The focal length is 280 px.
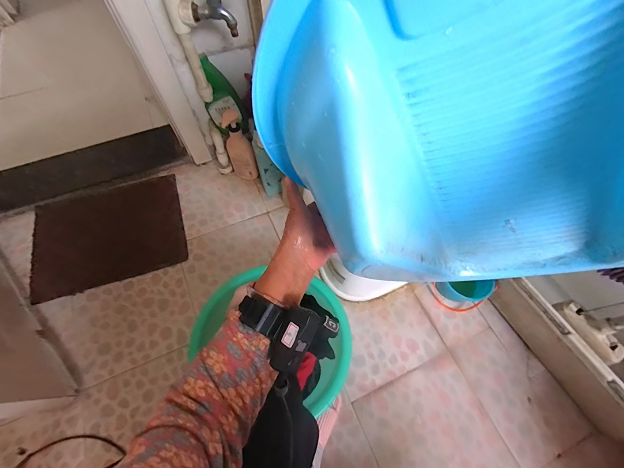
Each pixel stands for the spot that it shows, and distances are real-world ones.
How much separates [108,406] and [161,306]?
254mm

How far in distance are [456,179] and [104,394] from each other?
36.08 inches

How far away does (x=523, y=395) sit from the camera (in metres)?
0.722

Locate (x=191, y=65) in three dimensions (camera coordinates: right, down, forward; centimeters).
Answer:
(-30.7, -43.0, 71.4)

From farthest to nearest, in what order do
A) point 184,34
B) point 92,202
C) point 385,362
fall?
1. point 92,202
2. point 385,362
3. point 184,34

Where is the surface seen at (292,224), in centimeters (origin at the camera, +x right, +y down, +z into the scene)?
(-2.6, -1.2, 36.6)

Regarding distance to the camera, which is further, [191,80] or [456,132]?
[191,80]

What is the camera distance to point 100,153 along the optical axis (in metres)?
1.002

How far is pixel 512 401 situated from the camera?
28.45 inches

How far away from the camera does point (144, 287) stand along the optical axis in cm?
82.1

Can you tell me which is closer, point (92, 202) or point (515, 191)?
point (515, 191)

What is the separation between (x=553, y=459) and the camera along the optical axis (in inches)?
26.45

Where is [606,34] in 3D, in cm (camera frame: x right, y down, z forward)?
(17.1, -11.6, 16.3)

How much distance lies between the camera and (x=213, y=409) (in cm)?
28.3

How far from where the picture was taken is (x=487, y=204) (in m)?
0.290

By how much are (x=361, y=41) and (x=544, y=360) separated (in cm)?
96.4

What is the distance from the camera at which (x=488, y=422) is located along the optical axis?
27.81 inches

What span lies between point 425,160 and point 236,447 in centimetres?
34.0

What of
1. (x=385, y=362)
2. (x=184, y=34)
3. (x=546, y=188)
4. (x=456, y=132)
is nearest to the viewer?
(x=456, y=132)

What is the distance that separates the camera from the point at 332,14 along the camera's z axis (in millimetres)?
179

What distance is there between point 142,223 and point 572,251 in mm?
1066

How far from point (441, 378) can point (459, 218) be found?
59.8cm
